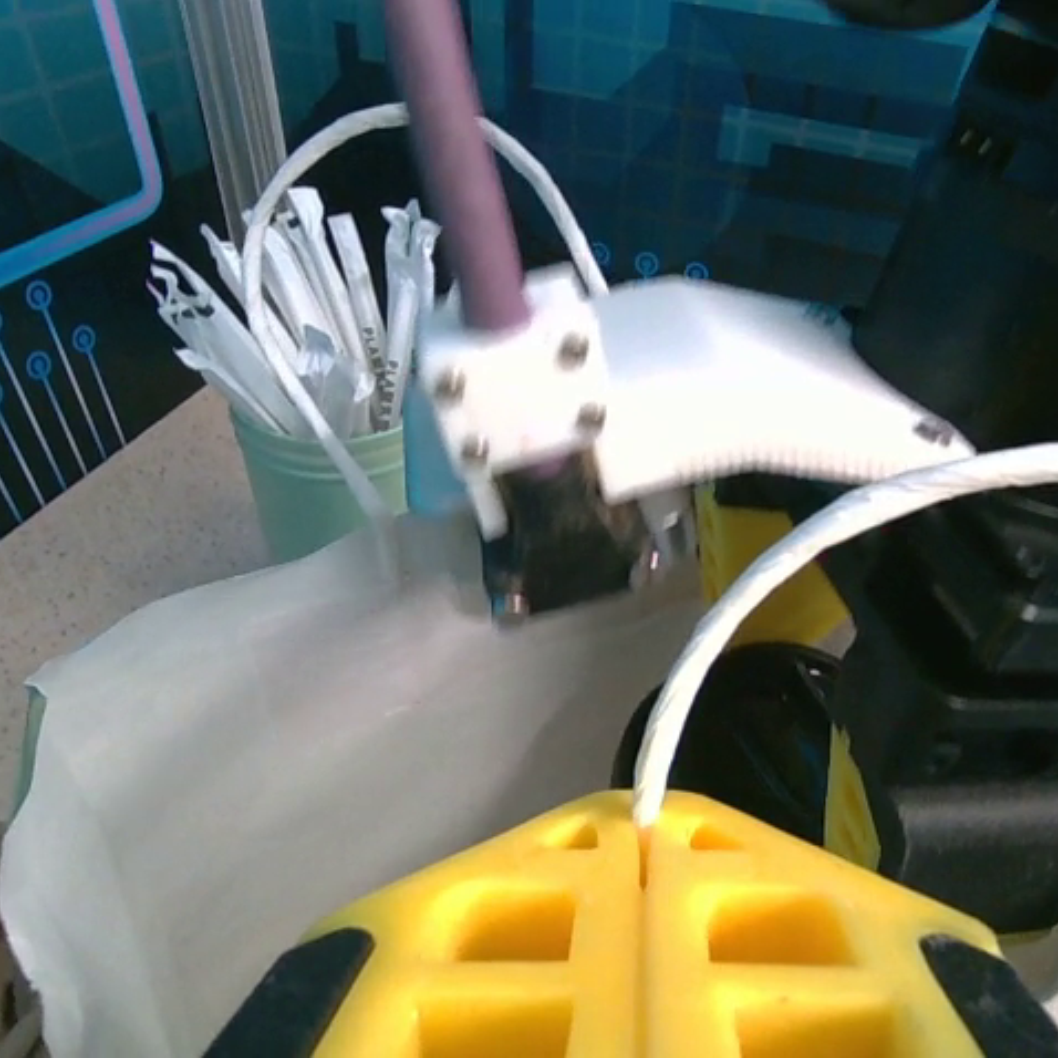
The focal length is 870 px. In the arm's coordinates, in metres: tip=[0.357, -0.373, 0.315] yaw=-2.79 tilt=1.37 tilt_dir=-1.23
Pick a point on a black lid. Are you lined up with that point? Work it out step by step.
Black lid: at (755, 727)
Going straight down, the gripper lands at: (644, 842)
Error right in the picture ≈ 0.032 m
Error up in the picture ≈ 0.078 m
Picture right, in the arm's axes = (cos(yaw), sin(yaw)) = (cos(-2.79), sin(-2.79)) = (-0.939, -0.344)
Picture up, in the arm's axes = (-sin(yaw), cos(yaw)) = (0.344, -0.939)
Move = error right · picture right + error up · picture up = 0.032 · (-0.939, -0.344) + 0.078 · (0.344, -0.939) = (-0.003, -0.084) m
Goal = tip + move = (0.357, -0.373) + (-0.003, -0.084) = (0.354, -0.457) m
Distance to move = √((-0.003)² + (-0.084)²) = 0.084 m
Lined up (within 0.02 m)? 0.084 ≥ 0.02, so no
